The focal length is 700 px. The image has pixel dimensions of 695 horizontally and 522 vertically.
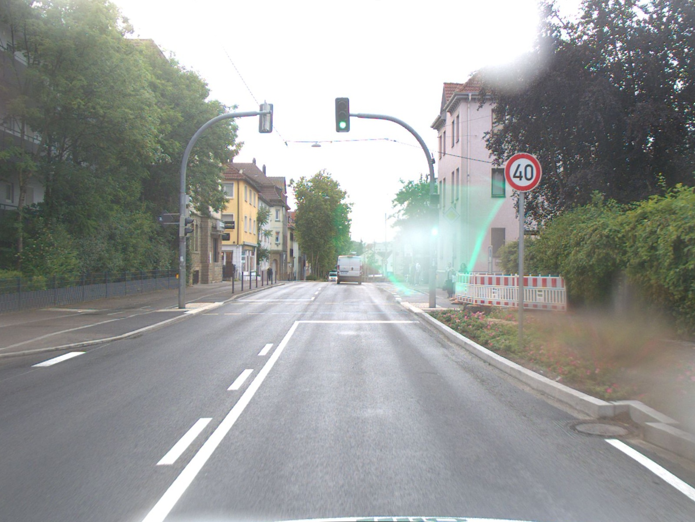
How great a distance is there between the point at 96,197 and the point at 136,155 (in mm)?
4142

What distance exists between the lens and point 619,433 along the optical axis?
20.3 ft

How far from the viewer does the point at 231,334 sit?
14202mm

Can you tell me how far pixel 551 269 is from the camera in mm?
20573

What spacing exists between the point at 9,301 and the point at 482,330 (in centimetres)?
1372

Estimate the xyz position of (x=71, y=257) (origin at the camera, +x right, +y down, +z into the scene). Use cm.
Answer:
(-961, -12, 2487)

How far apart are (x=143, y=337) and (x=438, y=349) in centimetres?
588

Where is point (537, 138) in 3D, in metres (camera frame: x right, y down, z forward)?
(6.55, -4.02, 23.90)

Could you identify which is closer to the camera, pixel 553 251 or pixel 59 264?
pixel 553 251

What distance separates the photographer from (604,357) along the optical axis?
9.04 m

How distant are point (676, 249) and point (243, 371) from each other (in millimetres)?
8124

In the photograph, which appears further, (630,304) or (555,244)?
(555,244)

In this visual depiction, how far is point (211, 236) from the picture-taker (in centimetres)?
5041

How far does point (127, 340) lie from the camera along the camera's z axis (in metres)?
13.7

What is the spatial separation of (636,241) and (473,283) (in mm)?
9354

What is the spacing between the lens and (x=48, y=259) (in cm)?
2313

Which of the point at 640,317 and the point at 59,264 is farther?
the point at 59,264

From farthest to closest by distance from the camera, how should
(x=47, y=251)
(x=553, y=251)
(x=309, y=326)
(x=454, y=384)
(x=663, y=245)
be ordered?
(x=47, y=251)
(x=553, y=251)
(x=309, y=326)
(x=663, y=245)
(x=454, y=384)

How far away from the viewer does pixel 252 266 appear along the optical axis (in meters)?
72.9

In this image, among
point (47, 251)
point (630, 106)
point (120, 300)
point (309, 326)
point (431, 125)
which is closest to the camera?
point (309, 326)

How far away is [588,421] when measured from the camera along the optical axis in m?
6.78

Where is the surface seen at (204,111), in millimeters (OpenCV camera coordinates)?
(-7064, -7043, 34913)

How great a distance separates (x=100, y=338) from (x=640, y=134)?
1428 centimetres
